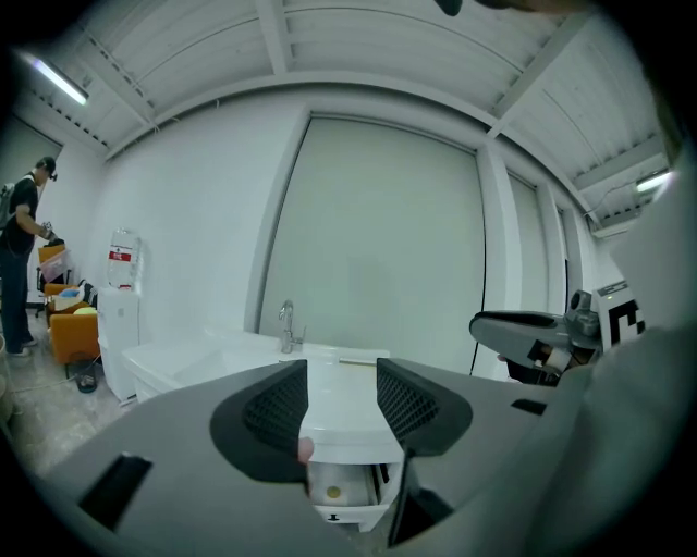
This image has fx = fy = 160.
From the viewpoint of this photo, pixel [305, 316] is 91.9 cm away.
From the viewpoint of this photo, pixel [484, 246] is 101.0 cm away.
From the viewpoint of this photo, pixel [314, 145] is 101.0 cm away.
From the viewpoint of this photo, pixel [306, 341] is 90.7 cm away.
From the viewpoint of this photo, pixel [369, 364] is 71.0 cm away.
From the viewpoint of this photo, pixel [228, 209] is 79.0 cm away.
